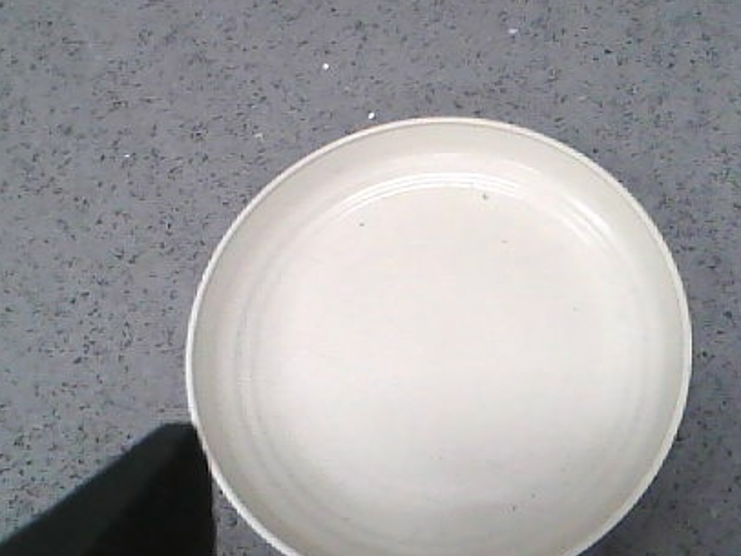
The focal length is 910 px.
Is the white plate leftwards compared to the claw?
yes
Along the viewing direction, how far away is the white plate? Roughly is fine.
approximately 0.37 m
